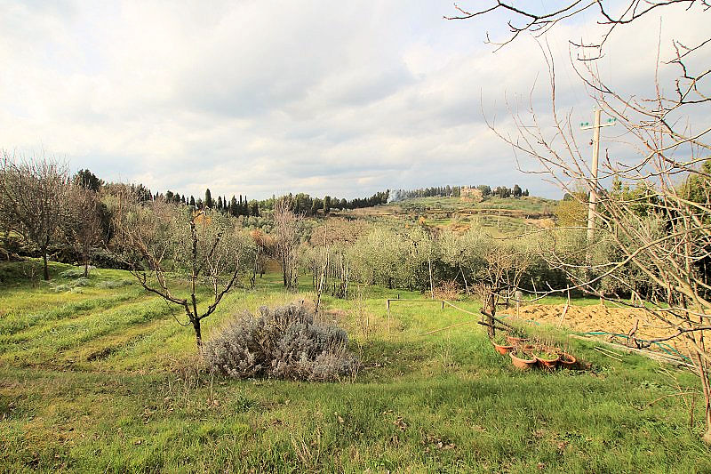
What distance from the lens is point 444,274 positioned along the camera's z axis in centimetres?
2211

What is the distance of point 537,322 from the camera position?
11.3m

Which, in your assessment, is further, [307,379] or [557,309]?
[557,309]

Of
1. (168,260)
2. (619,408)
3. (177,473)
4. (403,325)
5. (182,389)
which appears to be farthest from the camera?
(168,260)

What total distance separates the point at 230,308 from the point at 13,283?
943 centimetres

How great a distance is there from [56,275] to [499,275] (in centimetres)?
2023

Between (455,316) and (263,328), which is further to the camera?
(455,316)

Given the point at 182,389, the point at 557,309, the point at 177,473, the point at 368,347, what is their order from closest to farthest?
the point at 177,473 → the point at 182,389 → the point at 368,347 → the point at 557,309

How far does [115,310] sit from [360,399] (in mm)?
10848

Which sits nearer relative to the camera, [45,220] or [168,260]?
[45,220]

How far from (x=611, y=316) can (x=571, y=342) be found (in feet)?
18.4

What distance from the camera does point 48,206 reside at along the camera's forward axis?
656 inches

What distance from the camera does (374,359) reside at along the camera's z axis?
8047 millimetres

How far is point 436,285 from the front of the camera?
21703mm

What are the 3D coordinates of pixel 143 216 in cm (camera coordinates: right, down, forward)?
(-1506, -145, 2405)

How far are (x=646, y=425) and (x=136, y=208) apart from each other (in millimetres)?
31181

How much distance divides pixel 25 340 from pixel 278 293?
8909 millimetres

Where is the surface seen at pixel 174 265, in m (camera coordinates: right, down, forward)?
(-12.20, 1.92, 22.83)

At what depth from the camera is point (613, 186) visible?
2719 mm

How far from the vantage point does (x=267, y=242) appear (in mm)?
30734

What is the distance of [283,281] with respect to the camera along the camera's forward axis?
2653 centimetres

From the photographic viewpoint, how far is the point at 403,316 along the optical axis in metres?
12.3

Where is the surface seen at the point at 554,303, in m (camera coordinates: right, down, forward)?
(9.75, 3.27, 16.61)
